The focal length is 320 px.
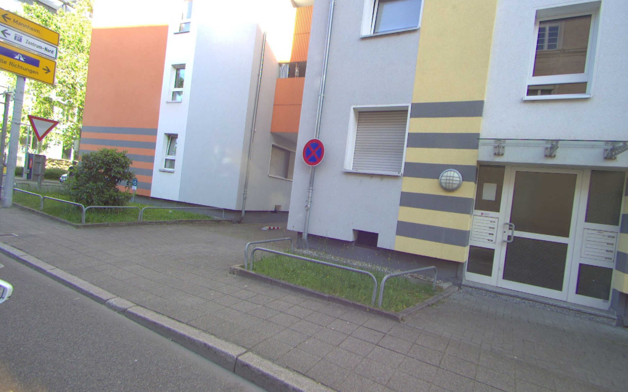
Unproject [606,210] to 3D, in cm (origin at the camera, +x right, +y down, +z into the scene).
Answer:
(462, 9, 513)

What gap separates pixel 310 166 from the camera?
7.14 m

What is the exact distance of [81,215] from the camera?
857 centimetres

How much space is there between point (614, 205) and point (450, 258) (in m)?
2.55

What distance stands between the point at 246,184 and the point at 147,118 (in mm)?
5852

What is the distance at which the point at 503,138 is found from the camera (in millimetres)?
5522

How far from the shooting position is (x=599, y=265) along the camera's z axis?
16.8ft

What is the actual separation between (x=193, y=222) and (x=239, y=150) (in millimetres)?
3038

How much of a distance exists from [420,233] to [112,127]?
15007 millimetres

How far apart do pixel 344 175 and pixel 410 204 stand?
5.01 ft

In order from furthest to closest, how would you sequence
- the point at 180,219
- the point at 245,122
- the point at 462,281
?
the point at 245,122, the point at 180,219, the point at 462,281

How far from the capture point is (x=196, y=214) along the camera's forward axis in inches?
482

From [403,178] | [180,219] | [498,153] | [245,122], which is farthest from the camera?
[245,122]

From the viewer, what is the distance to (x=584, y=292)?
5226 millimetres

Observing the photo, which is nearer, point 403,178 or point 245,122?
point 403,178

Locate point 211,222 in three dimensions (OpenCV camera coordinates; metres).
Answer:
(-3.61, 0.59, 11.23)

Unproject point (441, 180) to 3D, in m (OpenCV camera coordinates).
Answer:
(2.30, -0.43, 5.90)

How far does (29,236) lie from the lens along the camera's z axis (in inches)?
265

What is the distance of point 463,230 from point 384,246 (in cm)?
147

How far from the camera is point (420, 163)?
617cm

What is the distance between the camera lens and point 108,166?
29.7 feet

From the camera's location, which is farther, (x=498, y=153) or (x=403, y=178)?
(x=403, y=178)
